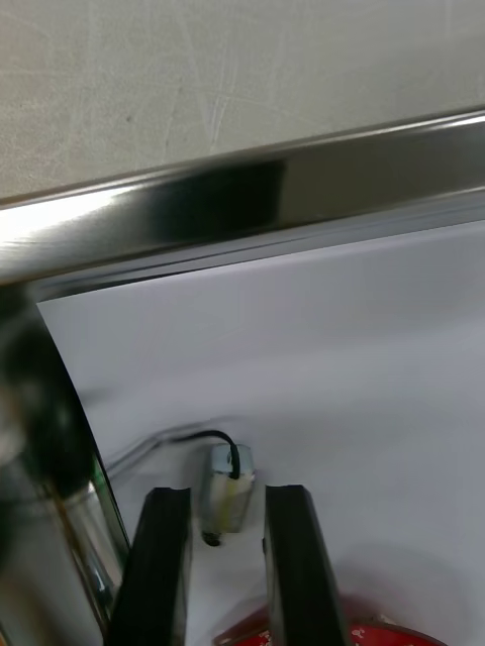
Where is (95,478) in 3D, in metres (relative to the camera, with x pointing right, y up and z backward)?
(-0.036, -0.043, -0.103)

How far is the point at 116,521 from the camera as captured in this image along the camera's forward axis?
108 mm

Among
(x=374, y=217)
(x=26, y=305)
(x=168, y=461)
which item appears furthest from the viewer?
(x=168, y=461)

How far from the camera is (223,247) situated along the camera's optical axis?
0.204ft

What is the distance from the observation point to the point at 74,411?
0.097 m

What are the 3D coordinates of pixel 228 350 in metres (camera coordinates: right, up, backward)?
(-0.001, -0.009, -0.095)

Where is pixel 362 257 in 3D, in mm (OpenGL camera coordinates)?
(29, 13, -90)

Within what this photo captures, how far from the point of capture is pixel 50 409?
0.092 metres

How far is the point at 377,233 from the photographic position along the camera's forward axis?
8.6 centimetres

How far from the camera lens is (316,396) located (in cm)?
10.1

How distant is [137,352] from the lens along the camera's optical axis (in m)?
0.094

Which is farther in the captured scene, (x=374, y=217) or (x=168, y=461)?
(x=168, y=461)

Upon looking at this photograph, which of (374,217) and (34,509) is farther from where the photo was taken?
(34,509)

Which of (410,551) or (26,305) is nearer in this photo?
(26,305)

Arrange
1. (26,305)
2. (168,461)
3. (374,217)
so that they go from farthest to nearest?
(168,461), (26,305), (374,217)

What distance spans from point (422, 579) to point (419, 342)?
0.085 meters

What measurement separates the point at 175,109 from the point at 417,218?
56 millimetres

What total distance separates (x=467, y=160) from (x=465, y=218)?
0.114ft

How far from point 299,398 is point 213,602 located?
77mm

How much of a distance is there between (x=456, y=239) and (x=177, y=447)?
8.5 cm

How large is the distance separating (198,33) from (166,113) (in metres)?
0.016

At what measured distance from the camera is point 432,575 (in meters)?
0.126

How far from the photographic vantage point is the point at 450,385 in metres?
0.103
